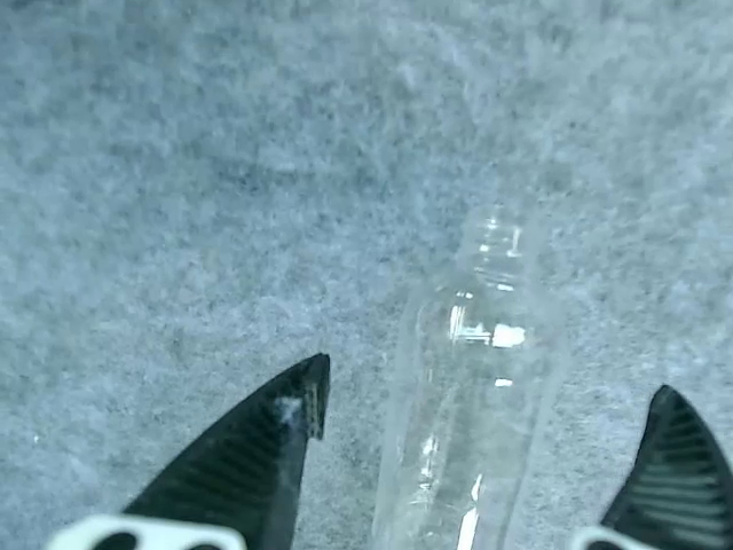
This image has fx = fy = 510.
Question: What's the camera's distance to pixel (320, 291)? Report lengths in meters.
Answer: around 0.149 m

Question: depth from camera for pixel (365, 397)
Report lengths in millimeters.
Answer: around 163 mm

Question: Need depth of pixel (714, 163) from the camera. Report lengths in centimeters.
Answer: around 13.1 cm

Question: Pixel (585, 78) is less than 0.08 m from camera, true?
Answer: no

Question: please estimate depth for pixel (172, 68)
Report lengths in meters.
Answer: around 0.126 m

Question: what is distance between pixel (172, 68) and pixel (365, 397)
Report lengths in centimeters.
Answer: around 10.7 cm

